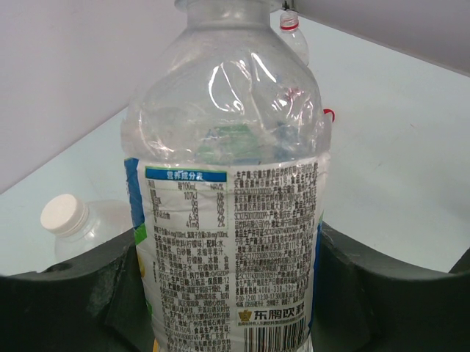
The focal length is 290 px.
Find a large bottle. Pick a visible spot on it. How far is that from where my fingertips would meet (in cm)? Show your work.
Where the fingertips would meet: at (234, 212), depth ≈ 14.9 cm
Large bottle: at (225, 128), depth ≈ 7.3 cm
Forward = object depth - fingertip depth = 7.3 - 14.9 = -7.6 cm
Right of the fingertips ≈ -0.1 cm
Down from the fingertips ≈ -3.0 cm
Total distance = √(forward² + right² + down²) = √((-7.6)² + (-0.1)² + (-3.0)²) = 8.2 cm
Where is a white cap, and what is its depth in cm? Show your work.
Position in the image: (64, 214)
Edges: (50, 201), (78, 229)
Apparent span = √((78 - 50)² + (229 - 201)²) = 40 px
Actual span ≈ 3.8 cm
Depth = focal length × actual span / apparent span = 290 × 3.8 / 40 = 27.6 cm
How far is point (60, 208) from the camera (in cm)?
27.1
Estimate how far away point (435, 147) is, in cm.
46.9
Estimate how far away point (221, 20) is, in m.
0.09
